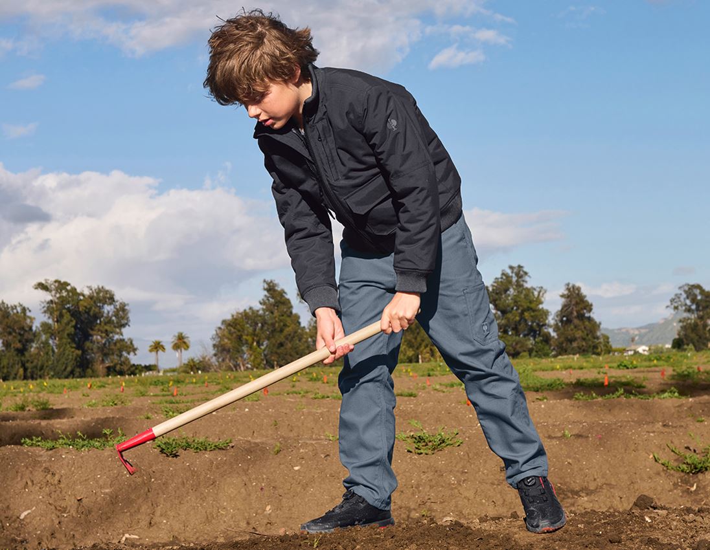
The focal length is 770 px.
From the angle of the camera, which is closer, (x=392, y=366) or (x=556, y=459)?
(x=392, y=366)

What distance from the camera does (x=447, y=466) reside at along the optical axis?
19.8ft

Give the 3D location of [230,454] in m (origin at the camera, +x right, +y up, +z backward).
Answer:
(-0.98, -1.43, -6.10)

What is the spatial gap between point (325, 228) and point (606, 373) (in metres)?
10.8

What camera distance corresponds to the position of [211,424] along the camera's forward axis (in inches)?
316

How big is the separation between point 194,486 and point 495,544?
288 centimetres

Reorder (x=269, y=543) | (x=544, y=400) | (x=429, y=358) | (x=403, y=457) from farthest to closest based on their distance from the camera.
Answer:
(x=429, y=358)
(x=544, y=400)
(x=403, y=457)
(x=269, y=543)

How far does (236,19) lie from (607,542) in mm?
3006

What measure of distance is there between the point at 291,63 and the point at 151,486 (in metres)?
3.51

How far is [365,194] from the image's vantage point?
3.71m

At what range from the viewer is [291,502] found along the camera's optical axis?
5.60 meters

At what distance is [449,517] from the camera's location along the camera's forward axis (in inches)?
213

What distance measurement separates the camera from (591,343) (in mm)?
47562

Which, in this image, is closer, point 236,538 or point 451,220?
point 451,220

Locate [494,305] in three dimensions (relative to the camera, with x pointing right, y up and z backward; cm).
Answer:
(918, -198, -5053)

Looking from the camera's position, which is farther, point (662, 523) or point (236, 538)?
point (236, 538)

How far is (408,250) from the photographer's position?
3562 millimetres

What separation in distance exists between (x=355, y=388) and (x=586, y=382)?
8.46 metres

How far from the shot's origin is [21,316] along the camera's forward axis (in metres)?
49.7

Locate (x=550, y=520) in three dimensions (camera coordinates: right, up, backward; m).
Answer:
(0.96, -1.21, -3.77)

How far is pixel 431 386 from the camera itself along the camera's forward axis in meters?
12.8

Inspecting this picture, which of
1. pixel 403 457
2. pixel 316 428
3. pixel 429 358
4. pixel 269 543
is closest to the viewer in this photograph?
pixel 269 543

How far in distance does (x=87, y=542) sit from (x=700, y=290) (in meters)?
65.2
